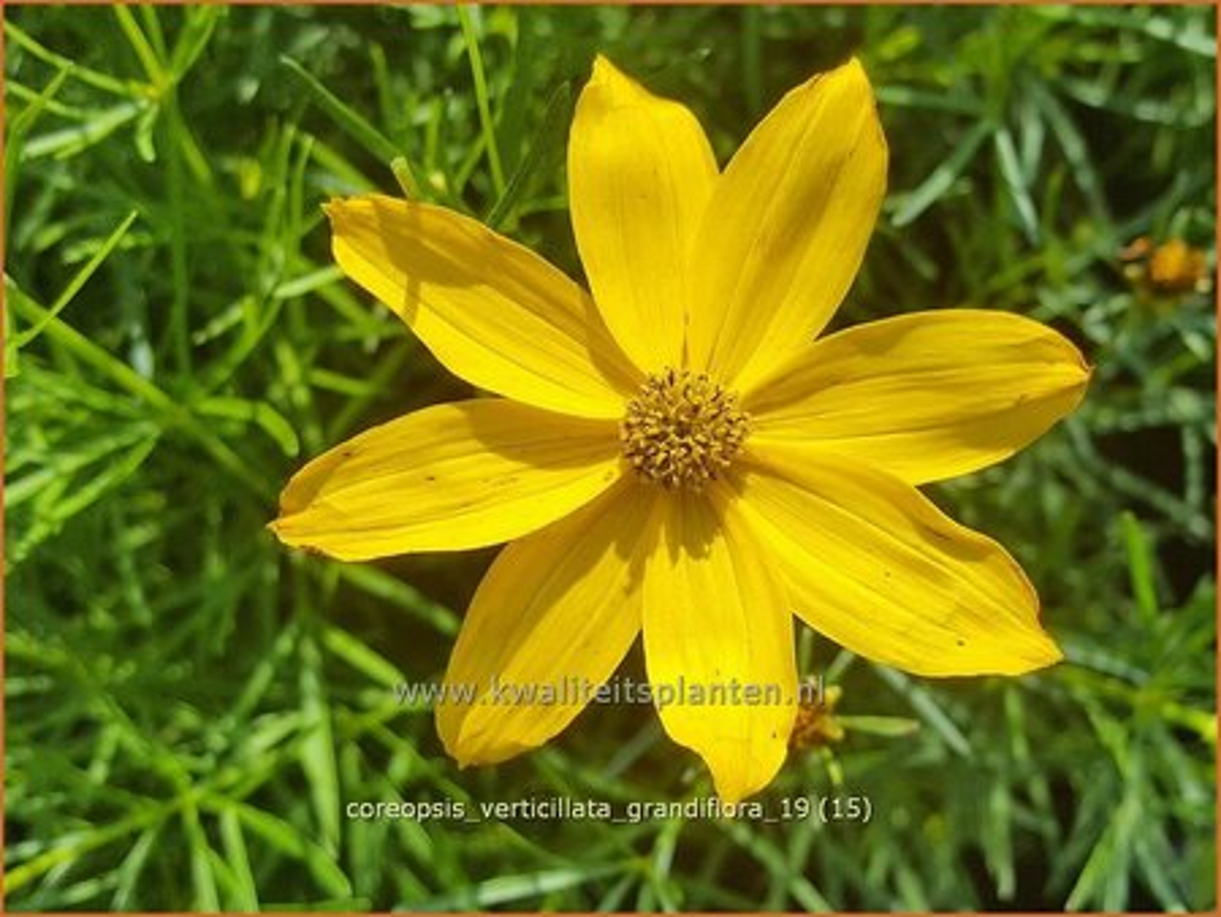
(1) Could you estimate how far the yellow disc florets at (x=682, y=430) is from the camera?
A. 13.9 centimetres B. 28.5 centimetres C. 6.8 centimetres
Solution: A
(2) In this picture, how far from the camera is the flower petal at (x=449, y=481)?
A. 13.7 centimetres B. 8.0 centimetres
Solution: A
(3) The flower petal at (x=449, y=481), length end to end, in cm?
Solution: 2.2 centimetres
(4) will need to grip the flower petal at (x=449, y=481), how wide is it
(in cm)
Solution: 0.9 centimetres
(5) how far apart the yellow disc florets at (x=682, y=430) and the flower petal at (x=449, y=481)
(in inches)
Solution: 0.6 inches
